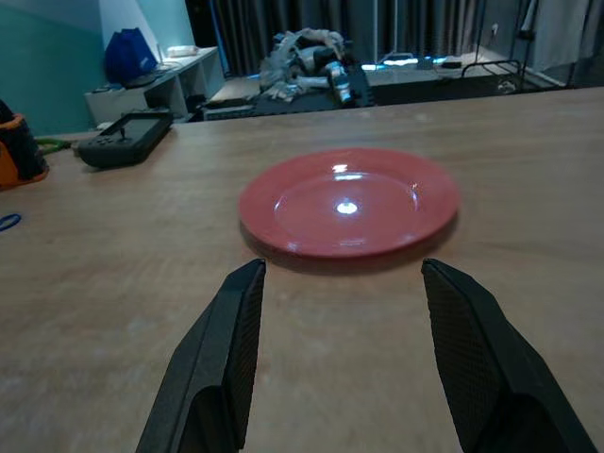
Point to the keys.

Keys not visible.

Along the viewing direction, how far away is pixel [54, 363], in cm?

23.7

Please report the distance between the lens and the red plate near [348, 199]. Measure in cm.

38.6

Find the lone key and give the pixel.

Lone key not found.

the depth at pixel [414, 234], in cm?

29.6

